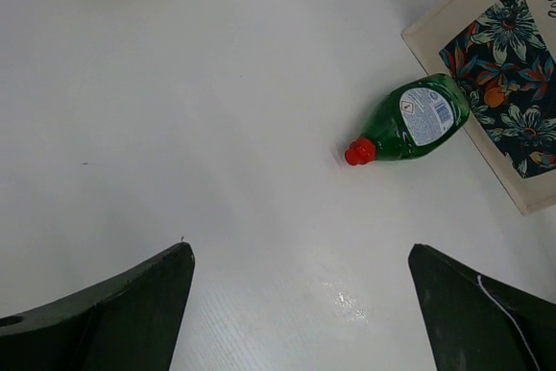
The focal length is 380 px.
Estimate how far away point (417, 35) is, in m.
0.559
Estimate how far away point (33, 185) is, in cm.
30.1
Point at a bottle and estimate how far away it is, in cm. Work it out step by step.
Pixel: (423, 111)
Edges: (385, 98), (423, 155)
Span in the image = sqrt((423 - 385)**2 + (155 - 98)**2) = 69 px
True span ~ 8.5 cm
Distance = focal length * true span / span in the image = 380 * 8.5 / 69 = 46.8 cm
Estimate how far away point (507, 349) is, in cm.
7.9
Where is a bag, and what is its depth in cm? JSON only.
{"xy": [523, 39], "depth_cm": 45.3}
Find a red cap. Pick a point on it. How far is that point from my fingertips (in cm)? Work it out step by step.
Where the fingertips would meet: pixel (303, 255), depth ~ 14.9 cm
Red cap: pixel (361, 150), depth ~ 42.0 cm
Forward = object depth - fingertip depth = 42.0 - 14.9 = 27.1 cm
Right of the fingertips ~ 6.1 cm
Down from the fingertips ~ -8.2 cm
Total distance = sqrt(forward**2 + right**2 + down**2) = sqrt(27.1**2 + 6.1**2 + (-8.2)**2) = 29.0 cm
